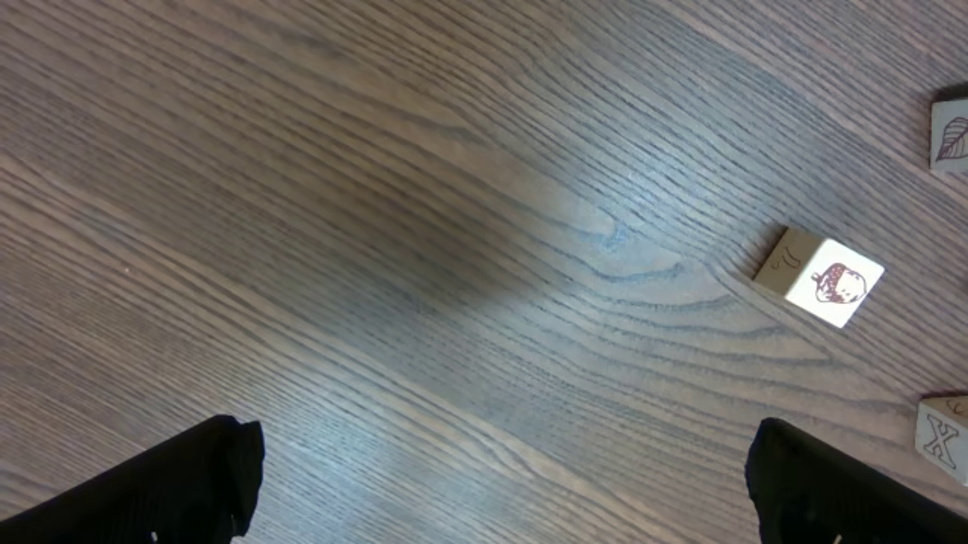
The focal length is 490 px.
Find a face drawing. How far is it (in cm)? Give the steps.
Location: (841, 286)
Opposite edges: (817, 283), (865, 283)
Size in the image = 865 - 817 = 48 px
Real size ~ 2.0 cm
Depth = focal length * real size / size in the image = 490 * 2.0 / 48 = 20.4 cm
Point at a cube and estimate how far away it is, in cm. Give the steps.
Location: (814, 272)
Opposite edges: (801, 308), (836, 242)
Size in the image = sqrt((836 - 801)**2 + (308 - 242)**2) = 75 px
Real size ~ 3.0 cm
Depth = focal length * real size / size in the image = 490 * 3.0 / 75 = 19.6 cm
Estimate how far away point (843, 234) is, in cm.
23.2
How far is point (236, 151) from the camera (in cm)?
22.7
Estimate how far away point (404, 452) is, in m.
0.262
